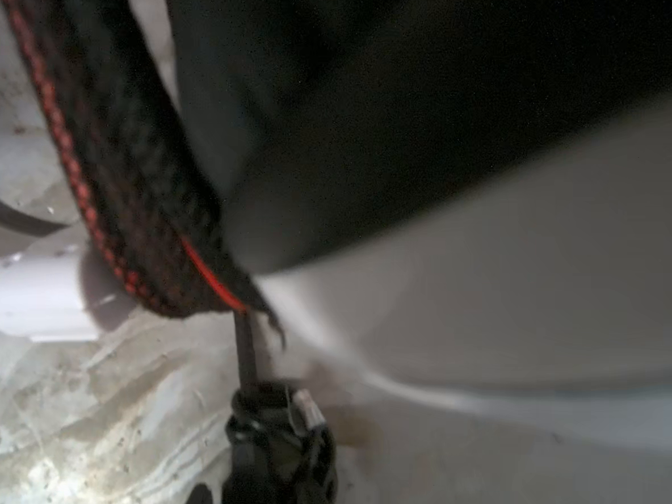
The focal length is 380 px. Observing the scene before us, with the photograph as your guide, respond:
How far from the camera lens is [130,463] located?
0.096m

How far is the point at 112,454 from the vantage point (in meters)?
0.096

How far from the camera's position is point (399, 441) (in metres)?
0.107

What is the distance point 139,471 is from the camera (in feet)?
0.315

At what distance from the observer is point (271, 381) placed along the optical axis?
0.106 m

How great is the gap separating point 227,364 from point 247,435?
0.020m

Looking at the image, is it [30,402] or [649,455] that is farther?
[649,455]

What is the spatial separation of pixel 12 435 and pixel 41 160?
0.263 feet

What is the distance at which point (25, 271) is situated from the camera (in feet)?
0.204

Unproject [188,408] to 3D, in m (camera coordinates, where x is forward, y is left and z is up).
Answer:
(0.101, 0.043, -0.042)

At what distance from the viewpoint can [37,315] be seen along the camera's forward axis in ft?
0.202

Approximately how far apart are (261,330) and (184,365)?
0.025m

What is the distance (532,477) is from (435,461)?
25mm

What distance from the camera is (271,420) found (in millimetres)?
98

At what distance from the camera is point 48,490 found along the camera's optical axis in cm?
9.1

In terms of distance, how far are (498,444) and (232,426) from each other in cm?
7.2

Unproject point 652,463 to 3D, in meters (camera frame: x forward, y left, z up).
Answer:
(0.115, -0.079, -0.052)

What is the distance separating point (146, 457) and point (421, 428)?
78mm

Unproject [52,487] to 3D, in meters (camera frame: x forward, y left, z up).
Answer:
(0.092, 0.082, -0.064)
